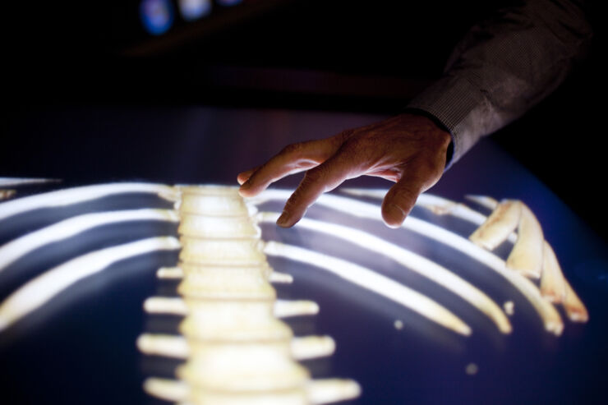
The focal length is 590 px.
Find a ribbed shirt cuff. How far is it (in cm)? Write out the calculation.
Location: (453, 111)
Endpoints: (437, 81), (470, 148)
Size in the image = √((470 - 437)² + (148 - 81)²) = 75 px
True size ≈ 7.0 cm
Depth = focal length × true size / size in the image = 590 × 7.0 / 75 = 55.1 cm
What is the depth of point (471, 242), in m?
0.535
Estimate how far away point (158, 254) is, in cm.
47.7
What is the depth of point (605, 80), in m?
0.632
